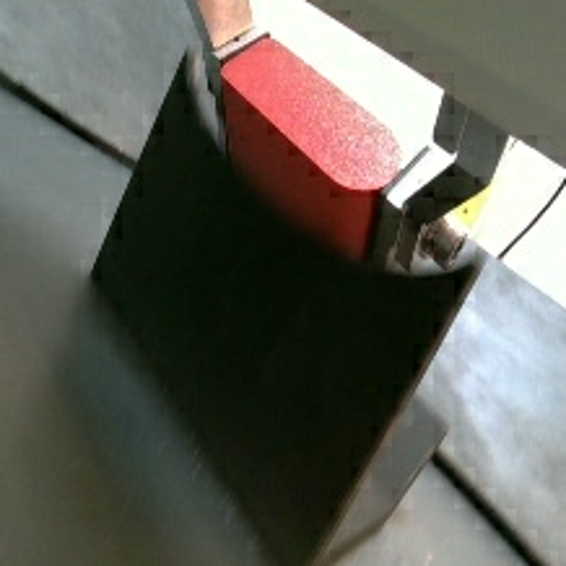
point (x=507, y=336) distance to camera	35.7 centimetres
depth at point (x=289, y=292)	11.4 centimetres
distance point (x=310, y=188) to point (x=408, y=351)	7.3 centimetres
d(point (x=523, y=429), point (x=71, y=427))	31.9 centimetres
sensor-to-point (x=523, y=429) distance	30.4 centimetres
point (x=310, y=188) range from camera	15.4 centimetres
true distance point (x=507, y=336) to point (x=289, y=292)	31.4 centimetres
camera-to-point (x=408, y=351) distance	9.5 centimetres
